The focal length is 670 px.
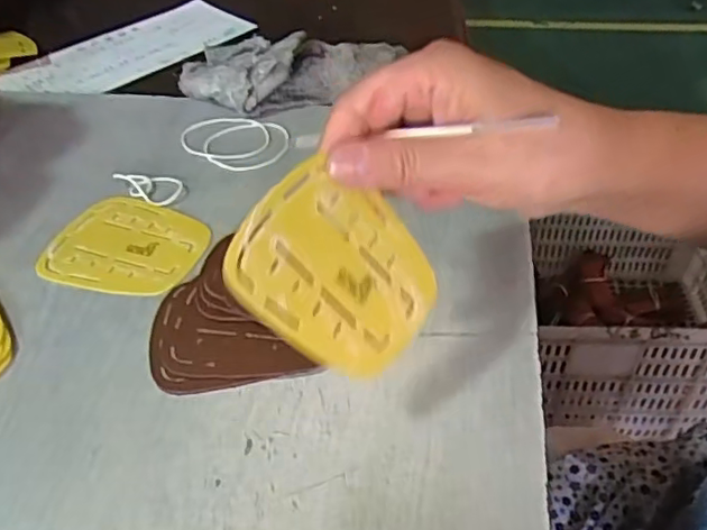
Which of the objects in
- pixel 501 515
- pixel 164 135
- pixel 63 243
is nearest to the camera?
pixel 501 515

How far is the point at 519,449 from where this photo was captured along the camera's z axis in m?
0.282

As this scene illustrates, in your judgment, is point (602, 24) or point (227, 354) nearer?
point (227, 354)

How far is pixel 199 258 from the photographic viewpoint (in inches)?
14.81

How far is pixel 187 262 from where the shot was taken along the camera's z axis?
0.374 m

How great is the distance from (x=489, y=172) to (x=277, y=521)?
0.162m

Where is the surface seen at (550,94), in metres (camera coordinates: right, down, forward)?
(0.081, -0.070, 0.270)

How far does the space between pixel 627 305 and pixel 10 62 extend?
1120 millimetres

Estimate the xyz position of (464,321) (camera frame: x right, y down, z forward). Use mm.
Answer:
(55, 28, 334)

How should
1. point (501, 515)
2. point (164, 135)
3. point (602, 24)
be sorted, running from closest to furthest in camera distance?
point (501, 515) < point (164, 135) < point (602, 24)

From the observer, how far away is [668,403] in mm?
1032

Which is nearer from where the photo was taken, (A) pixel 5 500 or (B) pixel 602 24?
(A) pixel 5 500

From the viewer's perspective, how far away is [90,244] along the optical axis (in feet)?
1.267

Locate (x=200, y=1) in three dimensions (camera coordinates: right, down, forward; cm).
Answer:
(-14.3, -24.5, 62.2)

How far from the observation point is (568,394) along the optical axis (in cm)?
104.6

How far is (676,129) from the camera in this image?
287 millimetres

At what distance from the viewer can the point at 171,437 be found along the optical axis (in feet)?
0.980

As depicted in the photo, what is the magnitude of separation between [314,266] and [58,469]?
0.138 meters

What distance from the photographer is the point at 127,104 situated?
1.619 ft

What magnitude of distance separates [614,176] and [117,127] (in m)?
0.343

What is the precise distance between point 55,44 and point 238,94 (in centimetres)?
21.0

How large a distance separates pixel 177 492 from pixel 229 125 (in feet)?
0.886

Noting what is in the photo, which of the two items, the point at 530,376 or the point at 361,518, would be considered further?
the point at 530,376
